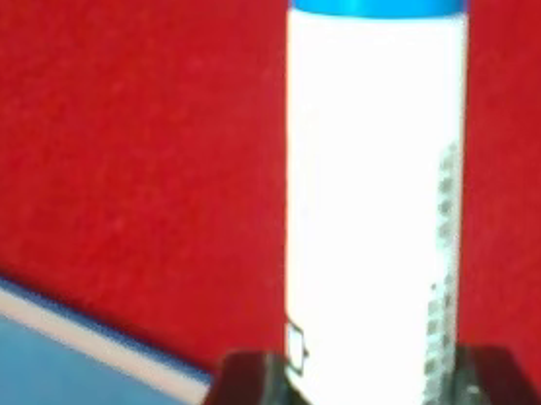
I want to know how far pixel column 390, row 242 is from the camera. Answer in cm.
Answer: 9.6 centimeters
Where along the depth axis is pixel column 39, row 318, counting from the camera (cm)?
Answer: 26.2 centimeters
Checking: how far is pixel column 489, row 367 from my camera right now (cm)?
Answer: 10.4 centimeters
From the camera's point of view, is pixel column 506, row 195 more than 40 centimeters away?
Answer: no
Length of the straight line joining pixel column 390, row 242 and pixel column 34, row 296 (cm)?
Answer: 18.5 centimeters
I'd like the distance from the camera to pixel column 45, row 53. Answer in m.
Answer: 0.259 meters
